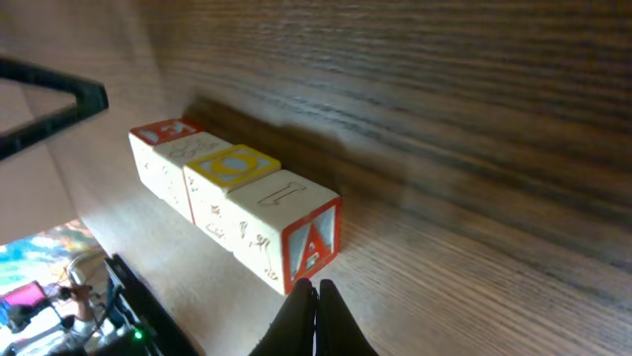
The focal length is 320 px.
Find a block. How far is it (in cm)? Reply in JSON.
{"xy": [283, 209], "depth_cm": 10.9}
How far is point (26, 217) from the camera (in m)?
0.73
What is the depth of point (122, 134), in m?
0.29
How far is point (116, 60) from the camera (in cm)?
23.5
